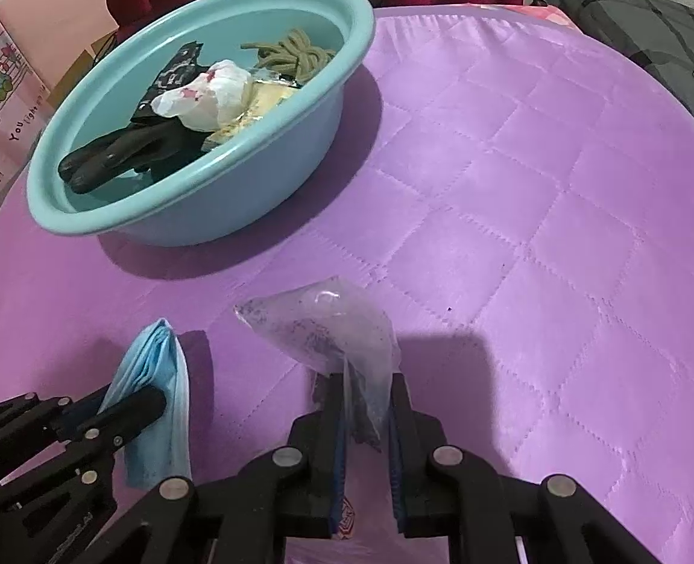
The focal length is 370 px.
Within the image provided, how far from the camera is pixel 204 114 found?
0.207 m

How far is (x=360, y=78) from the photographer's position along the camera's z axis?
28.8 cm

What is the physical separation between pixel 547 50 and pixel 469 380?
0.314m

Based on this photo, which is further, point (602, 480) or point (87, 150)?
point (87, 150)

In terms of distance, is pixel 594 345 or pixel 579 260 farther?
pixel 579 260

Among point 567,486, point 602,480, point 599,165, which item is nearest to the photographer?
point 567,486

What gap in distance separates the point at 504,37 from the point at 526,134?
0.149 m

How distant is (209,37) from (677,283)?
1.384ft

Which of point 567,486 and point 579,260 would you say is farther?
point 579,260

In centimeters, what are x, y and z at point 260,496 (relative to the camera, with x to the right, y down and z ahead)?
(-1.8, 4.2, 6.4)

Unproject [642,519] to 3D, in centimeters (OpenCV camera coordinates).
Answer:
(15.2, 12.4, 11.6)

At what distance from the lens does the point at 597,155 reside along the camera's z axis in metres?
0.208

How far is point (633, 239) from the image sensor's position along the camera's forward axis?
179 mm

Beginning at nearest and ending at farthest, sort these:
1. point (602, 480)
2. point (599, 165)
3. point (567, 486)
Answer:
point (567, 486) < point (602, 480) < point (599, 165)

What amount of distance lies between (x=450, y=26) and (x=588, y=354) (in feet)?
1.098

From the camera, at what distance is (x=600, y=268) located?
0.179m

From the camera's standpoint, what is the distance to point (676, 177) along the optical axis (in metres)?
0.186

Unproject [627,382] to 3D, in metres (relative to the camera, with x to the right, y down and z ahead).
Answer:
(0.148, 0.053, 0.150)

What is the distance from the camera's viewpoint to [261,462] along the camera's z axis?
0.075m

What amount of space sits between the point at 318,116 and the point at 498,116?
5.55 inches

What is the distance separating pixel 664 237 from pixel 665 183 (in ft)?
0.164

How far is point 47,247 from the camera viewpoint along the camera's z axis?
0.283m

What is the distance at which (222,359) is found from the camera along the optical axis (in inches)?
8.09
